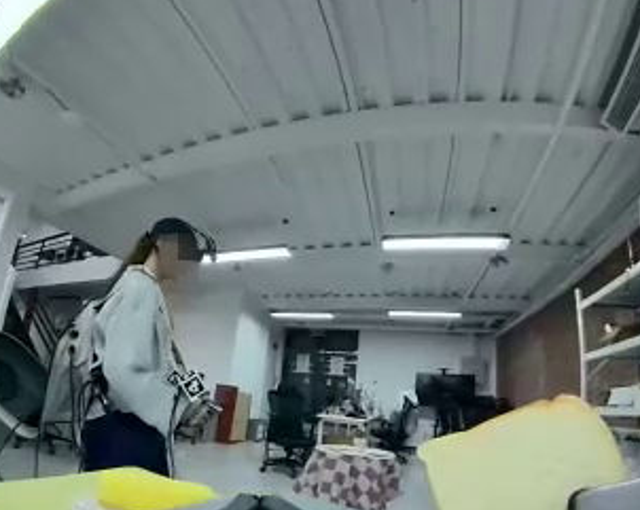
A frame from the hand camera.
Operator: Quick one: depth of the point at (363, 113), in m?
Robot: The point at (363, 113) sits about 2.372 m away.
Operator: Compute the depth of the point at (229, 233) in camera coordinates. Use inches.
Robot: 161.7 in.
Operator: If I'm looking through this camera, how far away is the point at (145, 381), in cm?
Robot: Maybe 77.7 cm.
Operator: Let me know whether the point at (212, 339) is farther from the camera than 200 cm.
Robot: Yes.
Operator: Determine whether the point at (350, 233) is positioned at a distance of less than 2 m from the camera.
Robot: No.
